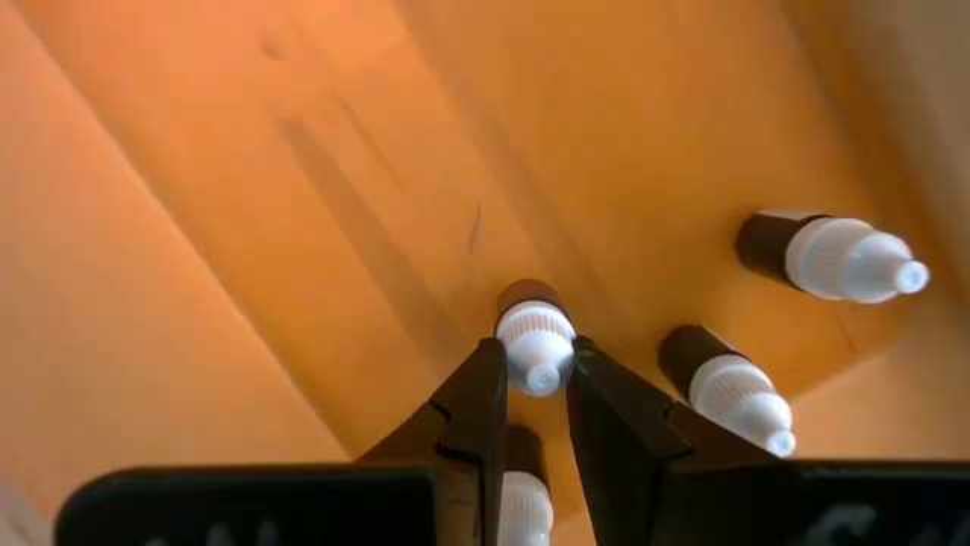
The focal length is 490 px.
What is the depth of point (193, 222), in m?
0.14
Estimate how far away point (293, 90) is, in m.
0.13
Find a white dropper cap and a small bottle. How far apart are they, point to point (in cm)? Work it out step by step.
White dropper cap: at (735, 399), depth ≈ 10.7 cm
Small bottle: at (823, 252), depth ≈ 10.3 cm
Difference across the image ≈ 3.6 cm
Depth difference = 10.7 - 10.3 = 0.4 cm
Straight-line distance = sqrt(difference across the image^2 + depth difference^2) = sqrt(3.6^2 + 0.4^2) = 3.6 cm
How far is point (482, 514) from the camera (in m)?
0.06
